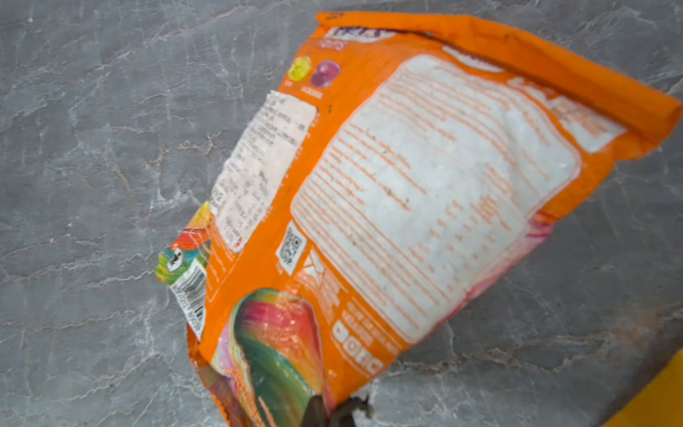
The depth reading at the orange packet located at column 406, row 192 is 8.5 centimetres.
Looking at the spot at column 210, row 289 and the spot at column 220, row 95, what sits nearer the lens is the spot at column 210, row 289.
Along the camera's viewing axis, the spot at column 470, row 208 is 7.8 centimetres out.
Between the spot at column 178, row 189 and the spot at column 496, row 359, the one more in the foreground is the spot at column 496, row 359.
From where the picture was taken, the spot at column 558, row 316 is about 13.0 centimetres away.
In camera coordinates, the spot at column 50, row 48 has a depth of 21.7 centimetres.
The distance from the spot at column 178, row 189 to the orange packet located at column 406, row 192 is 13.8 centimetres.
